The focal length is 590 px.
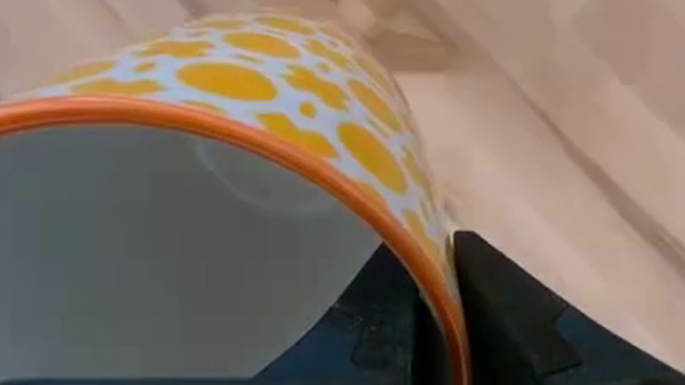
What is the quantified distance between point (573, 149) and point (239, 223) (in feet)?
0.819

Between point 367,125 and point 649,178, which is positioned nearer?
point 367,125

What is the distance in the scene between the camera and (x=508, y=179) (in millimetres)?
373

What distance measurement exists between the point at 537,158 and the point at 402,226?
1.000ft

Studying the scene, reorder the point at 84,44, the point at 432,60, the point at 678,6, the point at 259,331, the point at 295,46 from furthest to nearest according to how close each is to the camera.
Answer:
the point at 84,44 → the point at 432,60 → the point at 678,6 → the point at 259,331 → the point at 295,46

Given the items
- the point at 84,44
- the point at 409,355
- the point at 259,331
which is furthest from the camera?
the point at 84,44

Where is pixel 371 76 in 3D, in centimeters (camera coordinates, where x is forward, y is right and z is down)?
(14.1, 0.7, -2.8)

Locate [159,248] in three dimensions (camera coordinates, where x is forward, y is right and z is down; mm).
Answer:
(161, -48, 15)

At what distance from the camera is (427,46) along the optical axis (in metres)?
0.378

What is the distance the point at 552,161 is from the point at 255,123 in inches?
12.35

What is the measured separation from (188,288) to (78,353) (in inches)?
1.20

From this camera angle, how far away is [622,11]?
1.074 feet

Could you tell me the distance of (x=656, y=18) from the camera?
321 millimetres

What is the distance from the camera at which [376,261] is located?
0.092 meters

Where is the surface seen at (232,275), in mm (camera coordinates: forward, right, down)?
(167, -30, 23)

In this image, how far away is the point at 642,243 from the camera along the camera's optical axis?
34.8cm

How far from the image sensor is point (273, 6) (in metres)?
0.237

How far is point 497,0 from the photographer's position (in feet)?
1.164

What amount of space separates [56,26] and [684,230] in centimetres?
49.5

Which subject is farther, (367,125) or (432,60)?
(432,60)

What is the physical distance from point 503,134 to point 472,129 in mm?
20

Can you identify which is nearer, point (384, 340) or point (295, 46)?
point (384, 340)

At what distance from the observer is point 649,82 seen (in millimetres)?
329
